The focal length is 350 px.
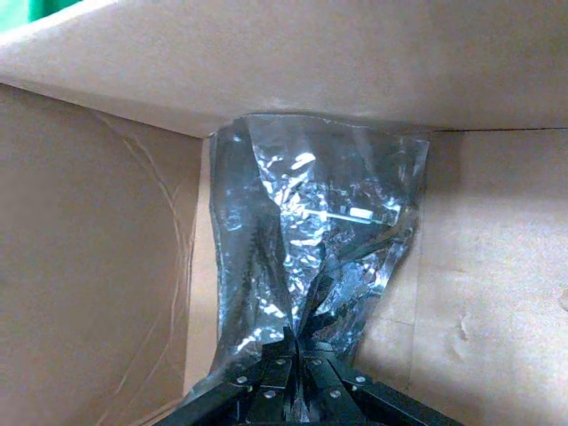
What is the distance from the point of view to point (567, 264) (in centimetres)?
16.4

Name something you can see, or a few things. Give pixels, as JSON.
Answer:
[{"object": "box walls", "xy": [90, 267]}, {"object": "silvery packaging bag", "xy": [312, 214]}]

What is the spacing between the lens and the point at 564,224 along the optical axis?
0.540ft
